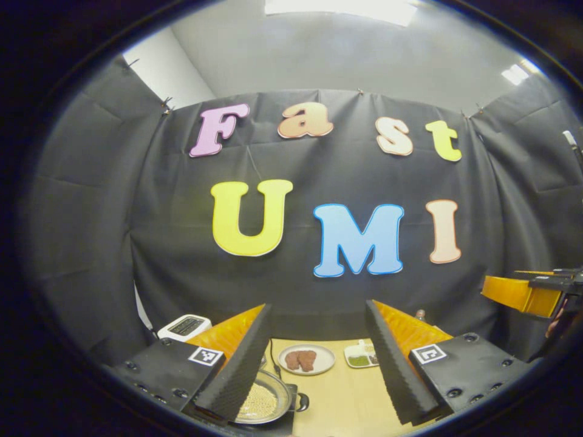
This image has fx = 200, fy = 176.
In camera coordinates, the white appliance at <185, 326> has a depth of 22.5 in.
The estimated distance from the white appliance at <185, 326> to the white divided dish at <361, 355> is 28.1 in.
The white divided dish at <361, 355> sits 21.9 in from the camera.
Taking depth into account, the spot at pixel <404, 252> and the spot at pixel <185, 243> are 39.7 in apart.
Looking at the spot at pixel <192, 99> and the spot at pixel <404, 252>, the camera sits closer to the spot at pixel <404, 252>.
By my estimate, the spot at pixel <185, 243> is 32.6 in from the camera.
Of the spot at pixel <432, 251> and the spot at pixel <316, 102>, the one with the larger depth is the spot at pixel <316, 102>.
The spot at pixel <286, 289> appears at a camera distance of 30.2 in.
